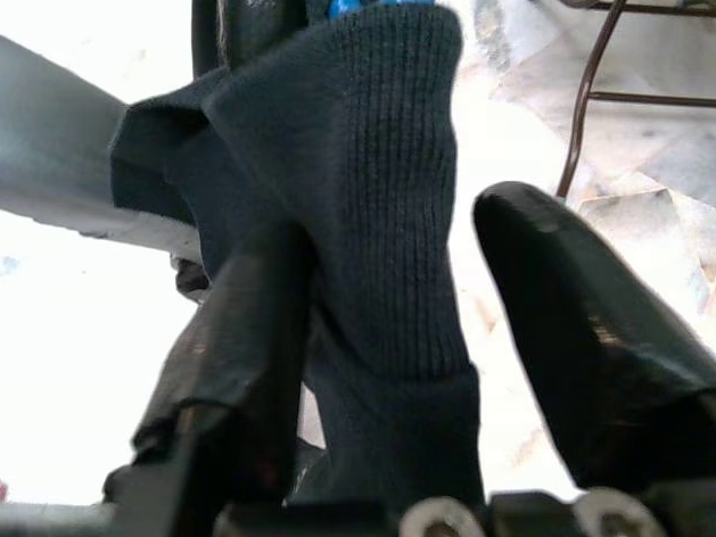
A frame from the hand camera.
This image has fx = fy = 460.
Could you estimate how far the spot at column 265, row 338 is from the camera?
6.3 centimetres
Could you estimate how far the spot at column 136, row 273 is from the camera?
83.3 centimetres
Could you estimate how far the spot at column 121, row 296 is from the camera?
81.7 centimetres
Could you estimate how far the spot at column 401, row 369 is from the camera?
7.4 centimetres
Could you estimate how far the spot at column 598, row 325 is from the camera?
6.0 centimetres
